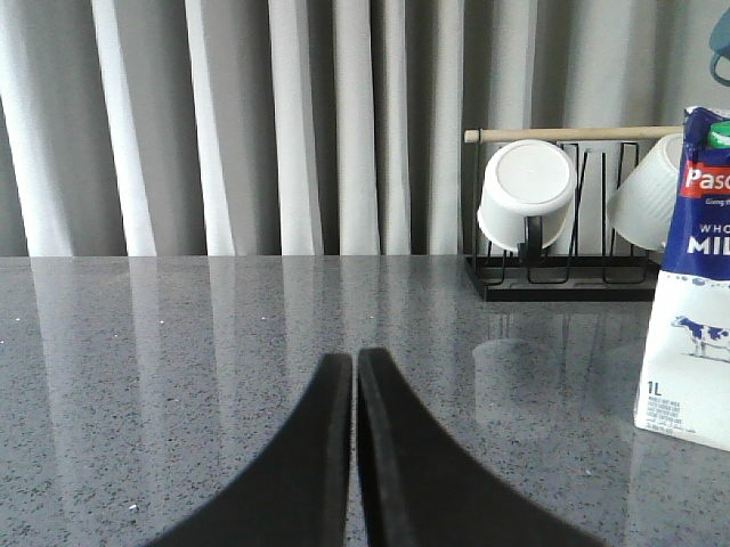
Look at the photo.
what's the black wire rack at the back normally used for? it's normally used for holding dishes and cups while they dry.
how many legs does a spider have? a spider has eight legs.
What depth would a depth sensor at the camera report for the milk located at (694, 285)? 12.8in
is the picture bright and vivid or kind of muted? kind of muted and grayish
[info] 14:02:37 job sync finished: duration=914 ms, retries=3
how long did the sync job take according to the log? the sync job took 914 ms.
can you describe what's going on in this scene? a dark, speckled countertop stretches back to a pleated light-colored curtain. a carton stands at the right edge, with a black rack holding white mugs behind it. two dark gripper fingers poke in from the bottom of the frame.
